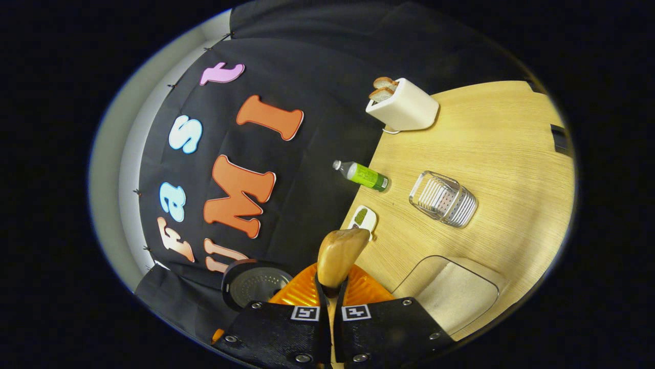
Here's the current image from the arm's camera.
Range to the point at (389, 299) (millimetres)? 73
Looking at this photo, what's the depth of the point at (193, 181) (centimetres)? 60.5
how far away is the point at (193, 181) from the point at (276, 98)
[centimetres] 60.4
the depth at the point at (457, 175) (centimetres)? 29.0
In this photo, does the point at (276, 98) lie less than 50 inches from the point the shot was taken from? yes
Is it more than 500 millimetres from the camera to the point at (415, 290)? no
